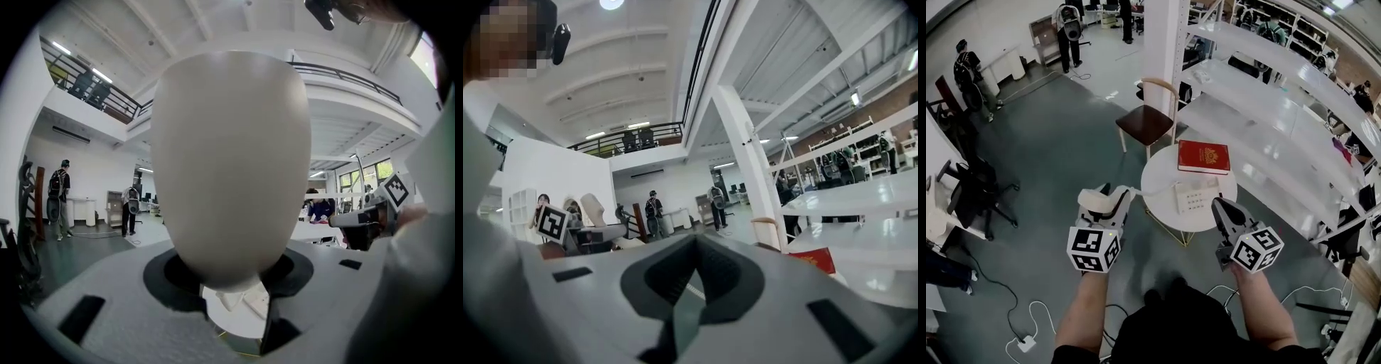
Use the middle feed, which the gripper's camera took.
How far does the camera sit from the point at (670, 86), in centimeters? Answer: 384.7
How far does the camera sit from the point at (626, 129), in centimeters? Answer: 573.9
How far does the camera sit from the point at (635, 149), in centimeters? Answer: 373.4
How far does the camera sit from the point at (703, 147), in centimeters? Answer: 388.3
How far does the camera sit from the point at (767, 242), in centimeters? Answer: 103.0
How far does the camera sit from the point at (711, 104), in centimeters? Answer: 157.5
